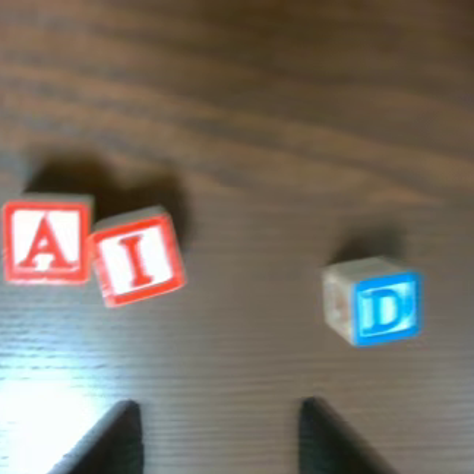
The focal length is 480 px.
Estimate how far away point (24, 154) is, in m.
0.192
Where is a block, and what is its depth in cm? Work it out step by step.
Position in the image: (370, 286)
Endpoints: (325, 302), (420, 302)
Span in the image = 420 - 325 = 95 px
Physical span ≈ 4.2 cm
Depth = focal length × physical span / span in the image = 480 × 4.2 / 95 = 21.2 cm
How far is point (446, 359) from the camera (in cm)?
25.4
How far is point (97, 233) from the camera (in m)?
0.175
